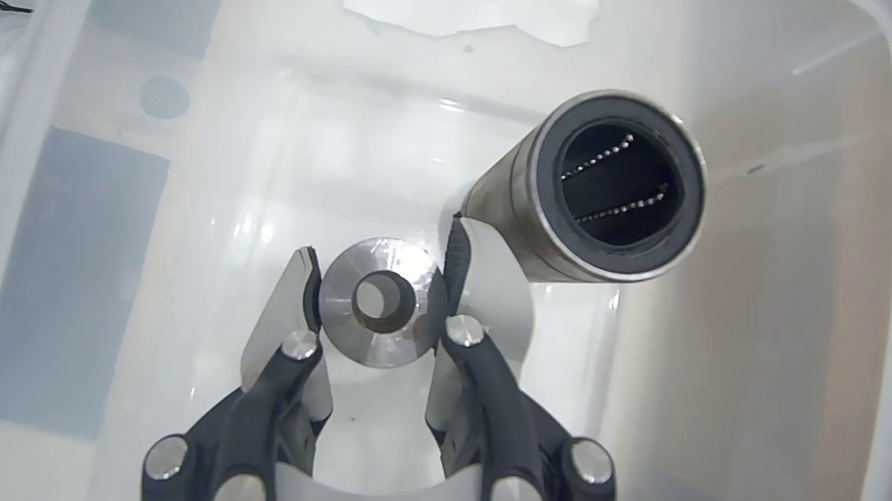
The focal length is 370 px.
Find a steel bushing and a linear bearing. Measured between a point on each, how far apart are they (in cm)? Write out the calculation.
Steel bushing: at (346, 320), depth ≈ 10.6 cm
Linear bearing: at (507, 219), depth ≈ 10.7 cm
Gap across the image ≈ 5.5 cm
Depth gap = 10.7 - 10.6 = 0.1 cm
Total distance = √(gap across the image² + depth gap²) = √(5.5² + 0.1²) = 5.5 cm
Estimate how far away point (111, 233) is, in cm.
9.3
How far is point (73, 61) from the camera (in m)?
0.066
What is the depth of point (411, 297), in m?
0.108
